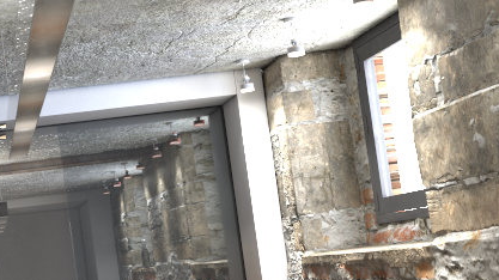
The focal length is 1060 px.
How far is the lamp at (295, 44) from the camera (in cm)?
480.1
